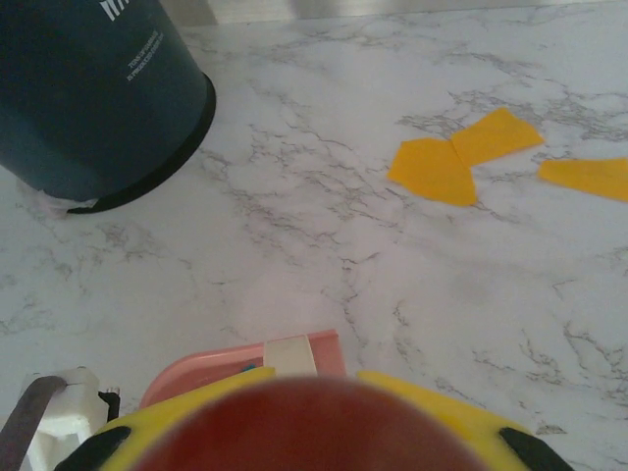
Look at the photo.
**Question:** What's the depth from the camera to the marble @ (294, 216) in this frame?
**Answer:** 32.8 cm

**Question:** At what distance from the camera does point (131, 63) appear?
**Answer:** 32.6 cm

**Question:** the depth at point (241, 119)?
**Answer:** 41.3 cm

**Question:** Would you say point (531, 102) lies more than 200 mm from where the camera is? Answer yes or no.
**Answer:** Yes

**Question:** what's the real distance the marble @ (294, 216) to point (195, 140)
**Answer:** 15.7 cm

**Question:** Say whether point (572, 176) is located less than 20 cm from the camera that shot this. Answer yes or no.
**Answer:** No

